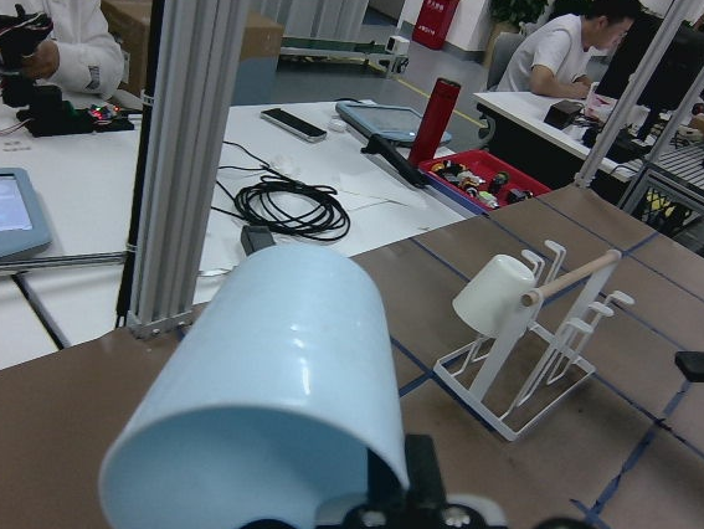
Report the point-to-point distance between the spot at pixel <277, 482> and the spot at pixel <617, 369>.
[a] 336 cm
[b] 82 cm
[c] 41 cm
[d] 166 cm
b
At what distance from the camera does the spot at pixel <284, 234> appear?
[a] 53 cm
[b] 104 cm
b
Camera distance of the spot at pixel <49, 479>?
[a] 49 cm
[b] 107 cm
a
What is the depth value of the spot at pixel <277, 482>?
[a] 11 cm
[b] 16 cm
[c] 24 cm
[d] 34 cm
b
